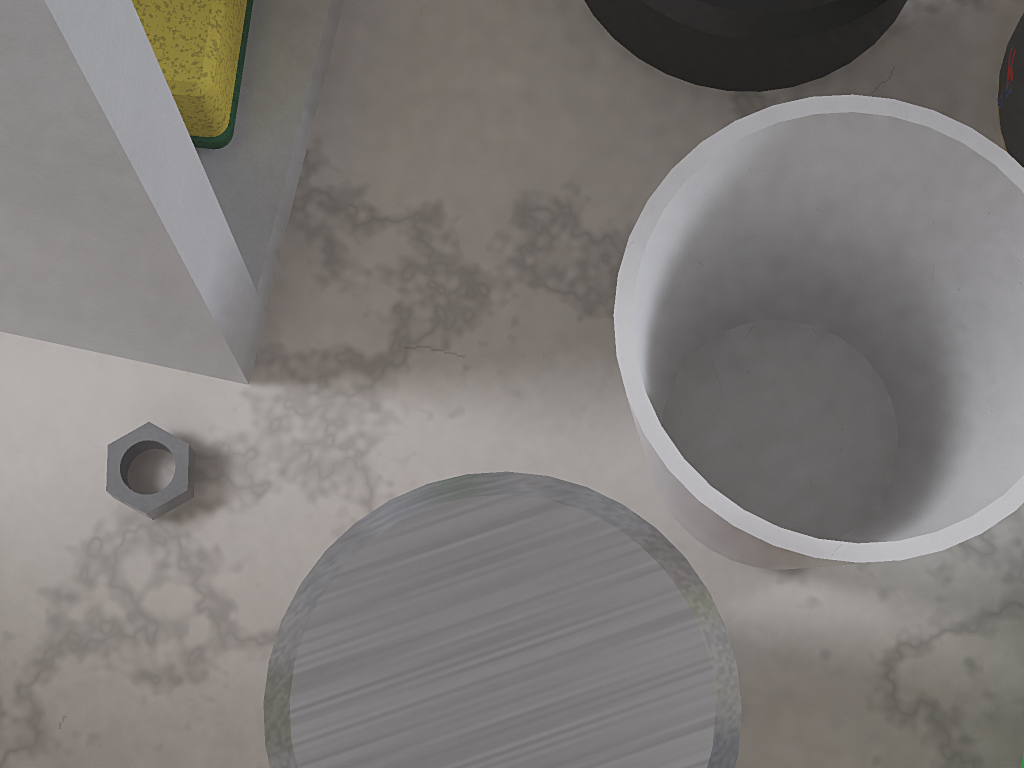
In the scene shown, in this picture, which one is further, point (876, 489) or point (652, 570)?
point (876, 489)

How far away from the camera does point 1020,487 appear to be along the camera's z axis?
1.018 feet

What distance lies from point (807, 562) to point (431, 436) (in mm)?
98

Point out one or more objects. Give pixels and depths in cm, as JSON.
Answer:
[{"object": "cup", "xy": [830, 334], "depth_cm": 40.6}]

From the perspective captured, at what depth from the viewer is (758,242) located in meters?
0.368

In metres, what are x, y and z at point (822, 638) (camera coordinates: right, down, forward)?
(0.062, 0.050, 0.396)

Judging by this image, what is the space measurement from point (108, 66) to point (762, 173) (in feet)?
0.418

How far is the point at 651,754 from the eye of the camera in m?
0.270

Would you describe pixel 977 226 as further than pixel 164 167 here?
Yes

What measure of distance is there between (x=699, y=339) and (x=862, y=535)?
0.175 feet

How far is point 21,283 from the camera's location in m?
0.362

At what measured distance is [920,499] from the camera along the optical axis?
0.365 m

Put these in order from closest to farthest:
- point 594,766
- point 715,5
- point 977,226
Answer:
point 594,766 → point 977,226 → point 715,5

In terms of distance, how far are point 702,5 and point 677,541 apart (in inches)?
4.17

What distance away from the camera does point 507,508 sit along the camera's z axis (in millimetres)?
278

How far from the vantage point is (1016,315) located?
33.9 centimetres

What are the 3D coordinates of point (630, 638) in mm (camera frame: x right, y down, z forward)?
(16, 35, 274)

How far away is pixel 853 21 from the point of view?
0.393 m
